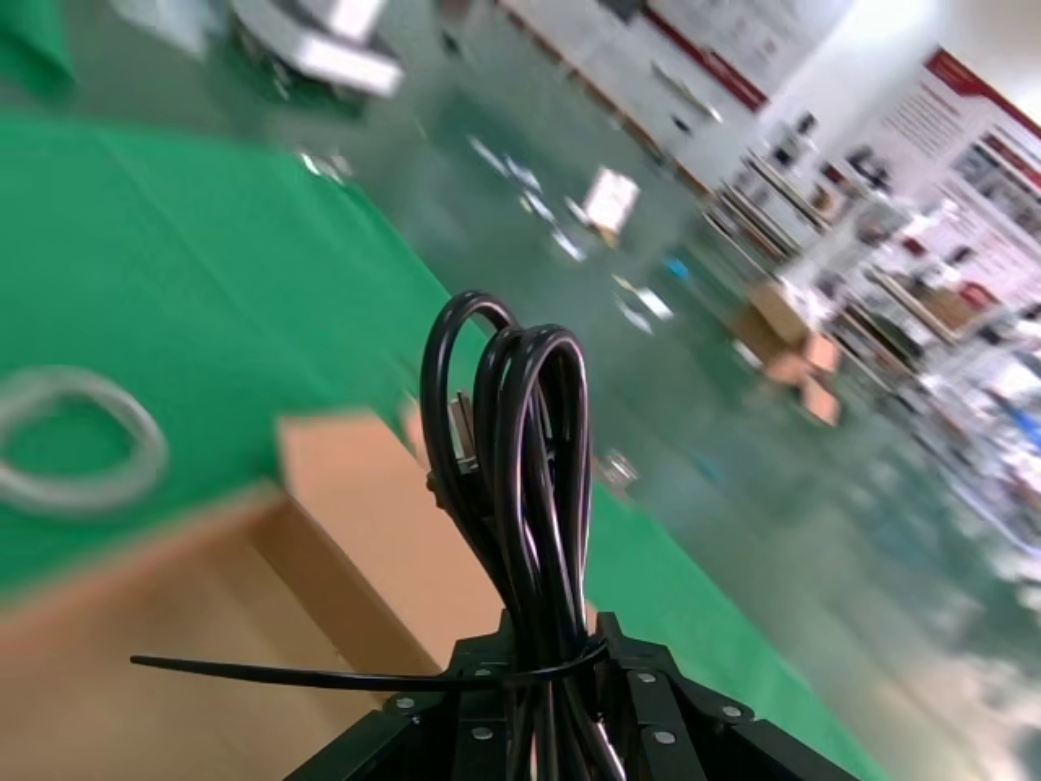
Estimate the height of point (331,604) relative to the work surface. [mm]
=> Roughly 17 millimetres
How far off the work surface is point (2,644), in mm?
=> Roughly 19 millimetres
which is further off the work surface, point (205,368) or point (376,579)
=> Point (376,579)
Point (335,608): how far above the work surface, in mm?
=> Roughly 17 millimetres
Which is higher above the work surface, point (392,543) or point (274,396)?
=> Point (392,543)
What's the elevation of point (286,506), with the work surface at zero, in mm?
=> Roughly 41 millimetres
